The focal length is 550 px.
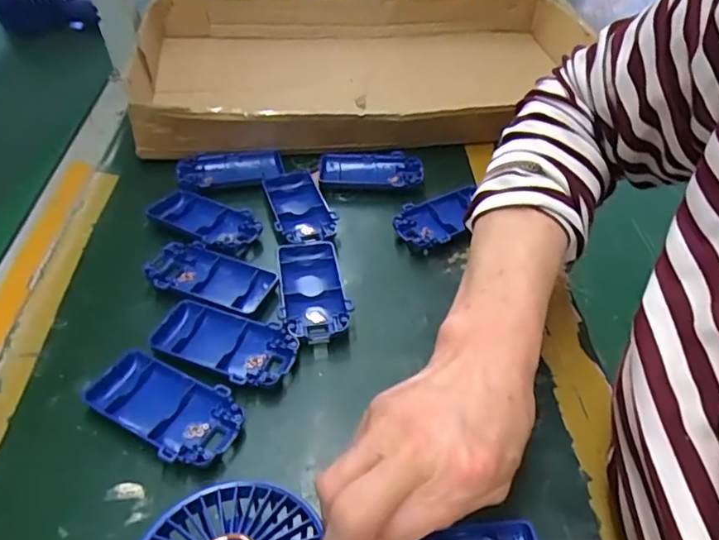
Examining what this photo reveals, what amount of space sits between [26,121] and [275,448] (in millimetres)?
839

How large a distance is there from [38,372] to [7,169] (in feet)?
2.588

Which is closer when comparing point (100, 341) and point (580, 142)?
point (580, 142)

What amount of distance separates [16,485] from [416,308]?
0.887 feet

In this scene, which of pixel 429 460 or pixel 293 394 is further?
pixel 293 394

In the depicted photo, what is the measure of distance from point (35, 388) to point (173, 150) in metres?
0.263

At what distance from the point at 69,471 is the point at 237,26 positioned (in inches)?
24.61

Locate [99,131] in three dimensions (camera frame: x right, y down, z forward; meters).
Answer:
(-0.275, -0.146, 0.585)

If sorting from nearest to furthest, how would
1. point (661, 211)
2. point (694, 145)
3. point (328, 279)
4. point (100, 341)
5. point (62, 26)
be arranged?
point (694, 145), point (100, 341), point (328, 279), point (661, 211), point (62, 26)

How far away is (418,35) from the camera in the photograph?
0.805 m

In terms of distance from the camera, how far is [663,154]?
1.005ft

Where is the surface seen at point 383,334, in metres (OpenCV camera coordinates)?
(0.017, 0.045, 0.387)

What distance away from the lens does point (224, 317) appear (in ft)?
1.255

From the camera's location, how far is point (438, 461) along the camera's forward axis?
221mm

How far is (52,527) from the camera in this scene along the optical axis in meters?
0.289

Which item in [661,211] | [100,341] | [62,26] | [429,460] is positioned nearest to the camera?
[429,460]

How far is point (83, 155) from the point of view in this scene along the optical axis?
1.933 ft

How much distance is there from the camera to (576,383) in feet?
1.184

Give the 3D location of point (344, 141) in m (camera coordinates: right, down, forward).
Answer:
(-0.015, -0.125, 0.539)

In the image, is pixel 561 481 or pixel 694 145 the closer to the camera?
pixel 694 145

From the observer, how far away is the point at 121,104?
0.635m

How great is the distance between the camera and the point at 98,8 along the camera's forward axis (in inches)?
24.82

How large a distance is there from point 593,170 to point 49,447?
363 mm
